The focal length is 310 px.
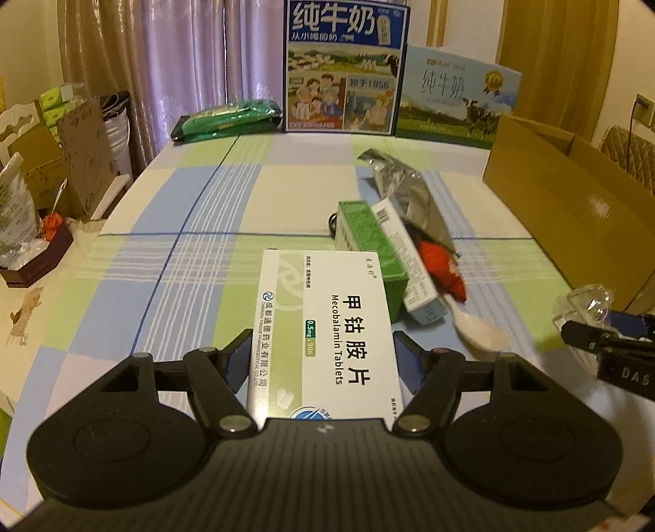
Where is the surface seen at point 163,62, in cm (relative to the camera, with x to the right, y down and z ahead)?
(-79.3, -97.6, 110.8)

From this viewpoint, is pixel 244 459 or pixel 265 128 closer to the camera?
pixel 244 459

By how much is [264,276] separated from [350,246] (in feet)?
0.394

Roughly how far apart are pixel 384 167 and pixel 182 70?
1.384m

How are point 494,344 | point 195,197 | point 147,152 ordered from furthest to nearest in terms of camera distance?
point 147,152, point 195,197, point 494,344

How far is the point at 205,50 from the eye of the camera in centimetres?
110.3

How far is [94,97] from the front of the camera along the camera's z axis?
32.86 inches

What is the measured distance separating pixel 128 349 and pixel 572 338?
13.97 inches

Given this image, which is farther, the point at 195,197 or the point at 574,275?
the point at 195,197

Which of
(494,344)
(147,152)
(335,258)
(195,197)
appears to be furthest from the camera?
(147,152)

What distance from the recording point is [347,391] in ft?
0.406

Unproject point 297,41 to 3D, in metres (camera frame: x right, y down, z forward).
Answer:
(-0.050, -0.390, 0.439)

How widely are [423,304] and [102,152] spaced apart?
134.3cm

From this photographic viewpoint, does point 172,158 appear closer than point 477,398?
No

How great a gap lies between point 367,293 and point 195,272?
0.200m

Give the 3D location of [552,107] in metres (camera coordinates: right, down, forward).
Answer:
(0.676, -0.462, 0.637)

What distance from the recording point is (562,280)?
1.000 ft

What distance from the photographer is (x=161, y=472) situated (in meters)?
0.041

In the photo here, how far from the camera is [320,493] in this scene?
41 mm

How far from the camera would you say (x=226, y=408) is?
65 millimetres

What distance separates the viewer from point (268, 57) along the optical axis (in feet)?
3.934

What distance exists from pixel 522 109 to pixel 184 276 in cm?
90.3

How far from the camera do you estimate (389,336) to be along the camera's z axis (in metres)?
0.144
